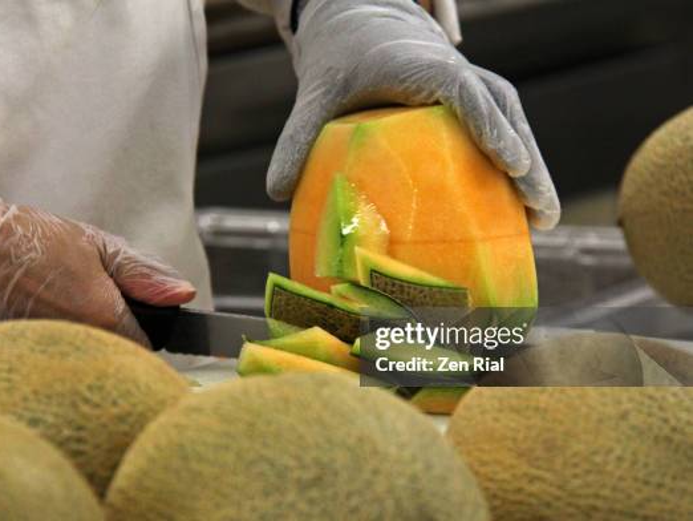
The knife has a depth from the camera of 104.1 centimeters.
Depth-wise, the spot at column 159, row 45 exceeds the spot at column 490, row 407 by 50.9 centimeters.
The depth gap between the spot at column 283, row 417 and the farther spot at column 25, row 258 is 40.2 centimeters.
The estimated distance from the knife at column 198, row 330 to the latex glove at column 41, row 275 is 9.8 centimeters.
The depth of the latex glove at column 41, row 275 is 102.6 centimeters.
